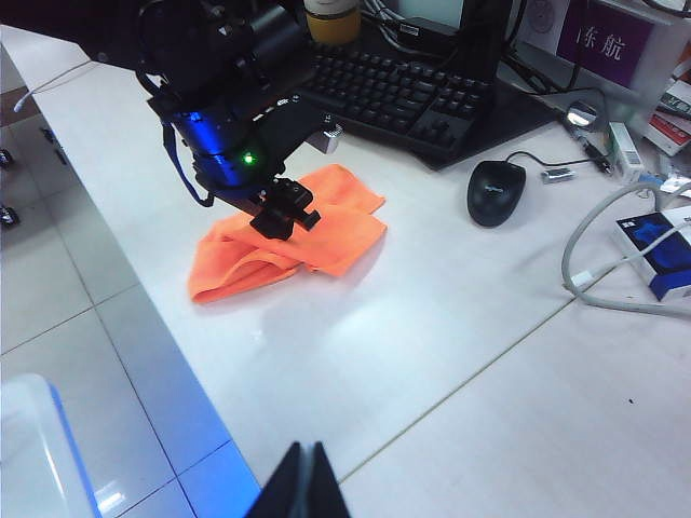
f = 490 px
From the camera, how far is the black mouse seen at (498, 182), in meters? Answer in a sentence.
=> The camera is separated from the black mouse seen at (498, 182) by 0.567 m.
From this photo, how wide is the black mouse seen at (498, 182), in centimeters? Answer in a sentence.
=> Side to side, the width of the black mouse seen at (498, 182) is about 5.7 cm.
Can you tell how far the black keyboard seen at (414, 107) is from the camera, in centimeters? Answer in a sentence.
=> The black keyboard seen at (414, 107) sits 65.3 cm from the camera.
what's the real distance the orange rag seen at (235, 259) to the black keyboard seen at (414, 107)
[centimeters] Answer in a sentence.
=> distance from the orange rag seen at (235, 259) to the black keyboard seen at (414, 107) is roughly 31.7 cm
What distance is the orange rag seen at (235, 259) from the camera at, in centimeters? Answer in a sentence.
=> The orange rag seen at (235, 259) lies at roughly 52.2 cm from the camera.
